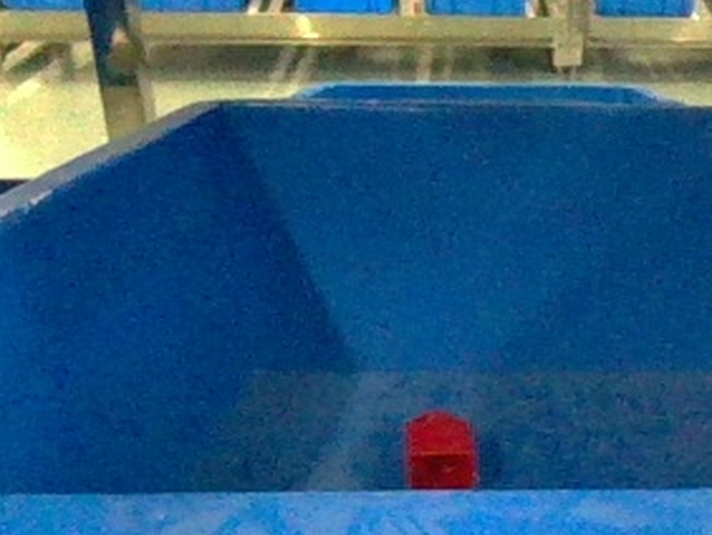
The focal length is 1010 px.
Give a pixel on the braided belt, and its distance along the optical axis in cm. not in frame
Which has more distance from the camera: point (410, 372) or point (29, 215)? point (410, 372)
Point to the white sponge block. not found
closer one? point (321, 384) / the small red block the small red block
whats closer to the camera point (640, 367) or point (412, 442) point (412, 442)
